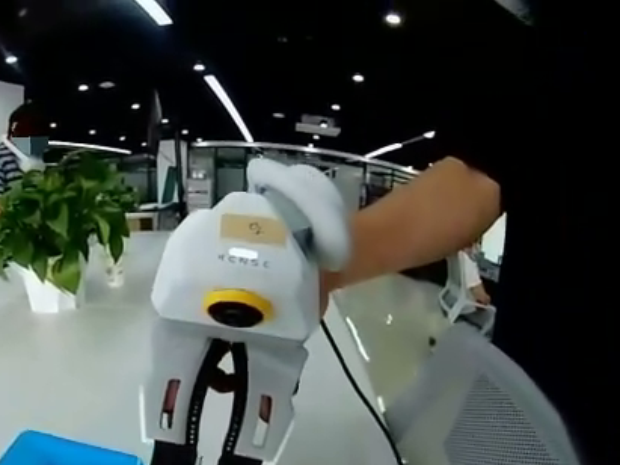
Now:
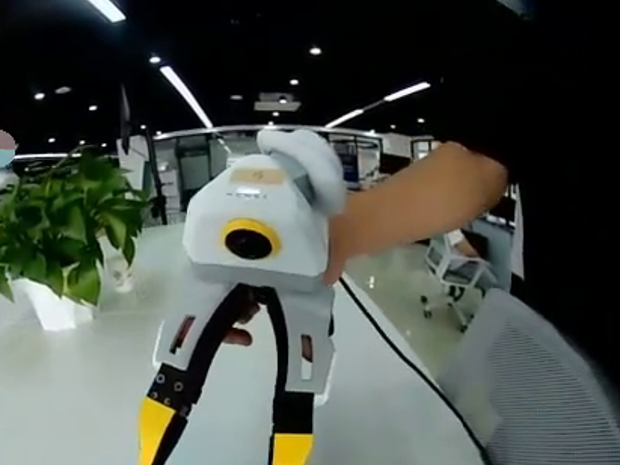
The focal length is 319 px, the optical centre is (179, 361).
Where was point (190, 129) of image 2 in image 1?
[230, 140]
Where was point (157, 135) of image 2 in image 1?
[197, 142]
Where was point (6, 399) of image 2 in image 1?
out of view
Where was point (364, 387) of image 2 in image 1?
[298, 405]
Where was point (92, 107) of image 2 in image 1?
[135, 106]
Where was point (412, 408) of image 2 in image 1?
[343, 434]
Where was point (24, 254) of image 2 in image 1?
[19, 240]
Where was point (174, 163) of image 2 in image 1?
[211, 172]
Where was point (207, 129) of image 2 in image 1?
[247, 143]
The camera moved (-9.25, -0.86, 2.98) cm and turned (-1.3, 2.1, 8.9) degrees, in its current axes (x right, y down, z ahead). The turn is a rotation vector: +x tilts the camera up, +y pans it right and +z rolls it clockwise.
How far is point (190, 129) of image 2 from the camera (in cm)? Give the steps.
Match in image 1: (230, 140)
Lens distortion: too large to triangulate
Depth ≈ 490.1 cm
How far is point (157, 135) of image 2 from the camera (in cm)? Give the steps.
Match in image 1: (197, 142)
Lens distortion: too large to triangulate
Depth ≈ 500.9 cm
